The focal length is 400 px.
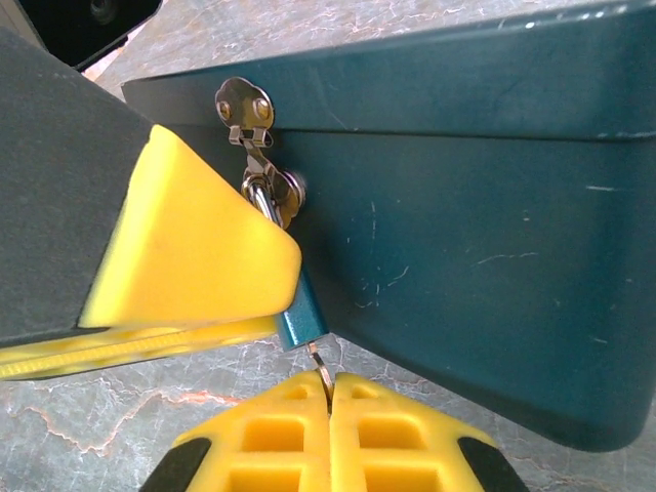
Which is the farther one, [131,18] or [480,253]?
[131,18]

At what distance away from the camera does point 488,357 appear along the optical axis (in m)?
0.082

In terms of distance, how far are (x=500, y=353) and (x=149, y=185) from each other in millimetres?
72

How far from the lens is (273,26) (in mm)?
430

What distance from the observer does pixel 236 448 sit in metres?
0.062

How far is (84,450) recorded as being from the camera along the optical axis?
0.234 m

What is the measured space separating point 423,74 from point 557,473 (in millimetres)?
144

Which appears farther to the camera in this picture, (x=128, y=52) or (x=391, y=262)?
(x=128, y=52)

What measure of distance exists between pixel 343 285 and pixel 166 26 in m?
0.649

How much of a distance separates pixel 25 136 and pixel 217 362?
0.611 ft

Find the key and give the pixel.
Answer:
(323, 367)

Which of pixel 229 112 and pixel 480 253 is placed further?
pixel 229 112

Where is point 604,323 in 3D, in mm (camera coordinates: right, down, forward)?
(43, 13, 63)

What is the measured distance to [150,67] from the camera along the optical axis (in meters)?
0.531

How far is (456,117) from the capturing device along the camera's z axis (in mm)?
61

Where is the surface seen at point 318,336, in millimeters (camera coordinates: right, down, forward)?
(-3, 20, 86)

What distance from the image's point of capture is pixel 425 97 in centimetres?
6.3

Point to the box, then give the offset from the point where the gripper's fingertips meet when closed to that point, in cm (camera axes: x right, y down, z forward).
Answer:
(472,205), offset (2.3, -4.1, -2.6)

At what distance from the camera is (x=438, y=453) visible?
60 millimetres
